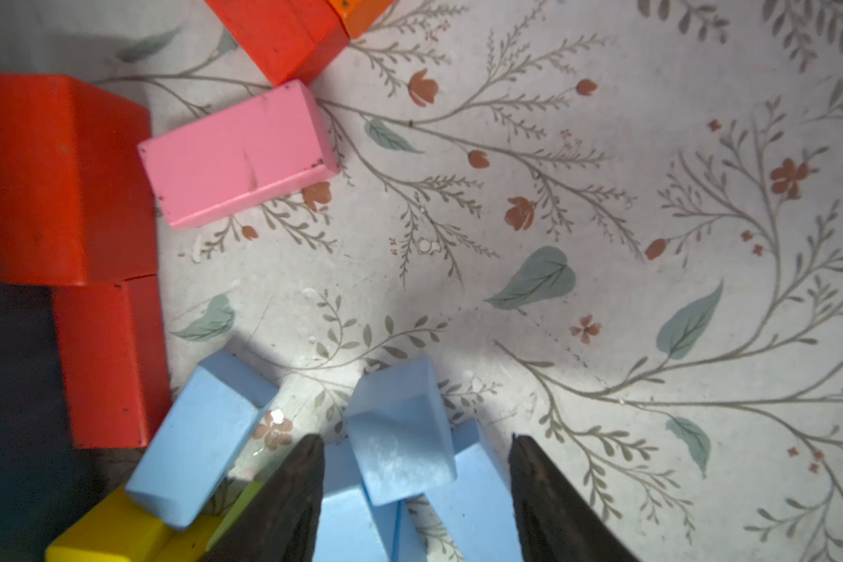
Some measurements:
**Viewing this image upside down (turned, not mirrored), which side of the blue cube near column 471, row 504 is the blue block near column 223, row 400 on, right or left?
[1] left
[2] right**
2

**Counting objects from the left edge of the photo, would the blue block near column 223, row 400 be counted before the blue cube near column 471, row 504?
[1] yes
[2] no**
1

